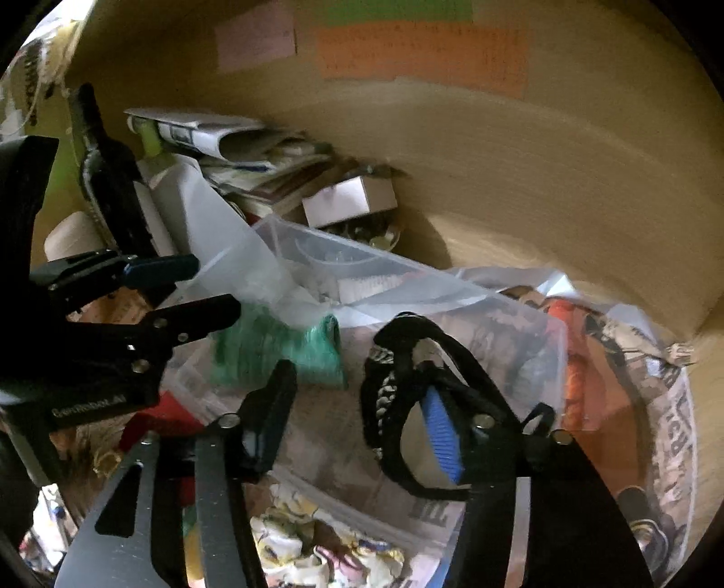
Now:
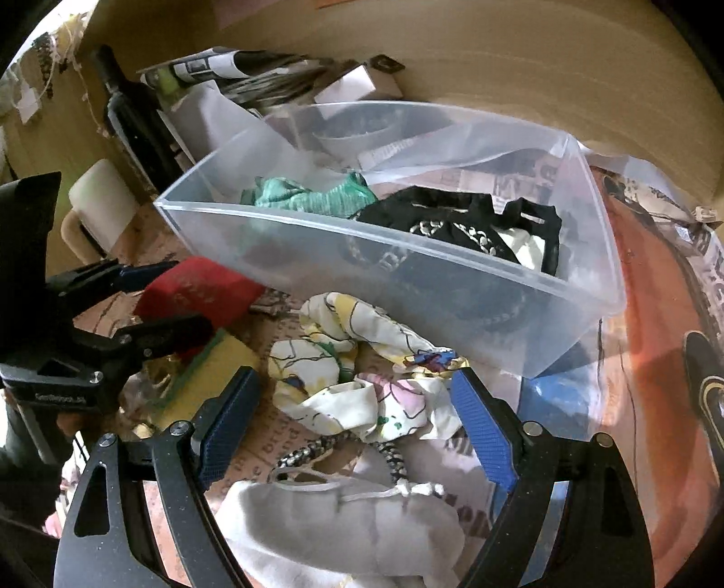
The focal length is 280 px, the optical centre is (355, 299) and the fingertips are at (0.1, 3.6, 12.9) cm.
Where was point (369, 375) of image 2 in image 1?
[324, 551]
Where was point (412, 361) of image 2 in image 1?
[356, 545]
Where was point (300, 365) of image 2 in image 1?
[271, 538]
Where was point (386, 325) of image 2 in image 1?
[339, 525]
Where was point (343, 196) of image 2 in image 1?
[312, 350]
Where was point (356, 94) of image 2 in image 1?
[348, 210]
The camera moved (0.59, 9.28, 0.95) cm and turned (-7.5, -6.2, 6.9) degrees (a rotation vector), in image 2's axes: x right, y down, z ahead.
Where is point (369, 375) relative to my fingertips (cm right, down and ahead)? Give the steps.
Same point in image 1: (324, 551)
Lens distortion: too large to triangulate
Estimated depth ≈ 11.6 cm
Right of the camera = (x - centre x) · depth / focal length = (369 - 355) · 11.6 / 280 = 0.6 cm
Down from the camera = (y - centre y) · depth / focal length = (375 - 299) · 11.6 / 280 = 3.1 cm
Offset = (right, down, depth) - fingertips = (0.6, 3.1, 11.6) - (0.1, 3.6, 12.9) = (0.5, -0.5, -1.3) cm
Would the fingertips close on that exact spot? yes
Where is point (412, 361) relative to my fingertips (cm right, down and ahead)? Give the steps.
Same point in image 1: (356, 545)
Lens distortion: too large to triangulate
Estimated depth ≈ 11.6 cm
Right of the camera = (x - centre x) · depth / focal length = (412 - 355) · 11.6 / 280 = 2.4 cm
Down from the camera = (y - centre y) · depth / focal length = (361 - 299) · 11.6 / 280 = 2.6 cm
Offset = (right, down, depth) - fingertips = (2.4, 2.6, 11.6) - (0.1, 3.6, 12.9) = (2.3, -1.0, -1.3) cm
Would the fingertips close on that exact spot? maybe
